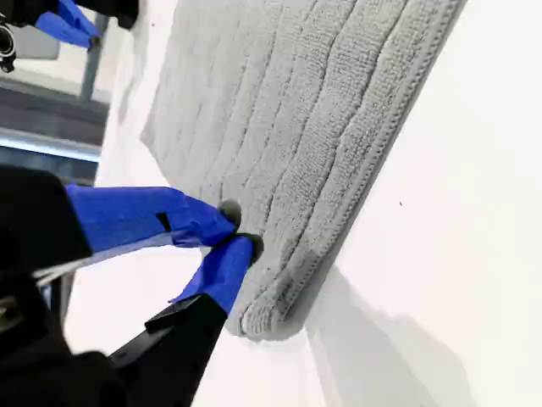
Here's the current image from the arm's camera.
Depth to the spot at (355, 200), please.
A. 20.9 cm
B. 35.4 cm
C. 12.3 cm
C
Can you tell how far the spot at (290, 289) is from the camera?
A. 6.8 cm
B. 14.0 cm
B
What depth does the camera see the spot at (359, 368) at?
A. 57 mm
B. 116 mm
B
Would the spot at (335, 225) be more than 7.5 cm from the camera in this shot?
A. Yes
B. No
A
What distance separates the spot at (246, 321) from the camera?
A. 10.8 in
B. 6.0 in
B
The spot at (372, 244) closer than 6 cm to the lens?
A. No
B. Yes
A
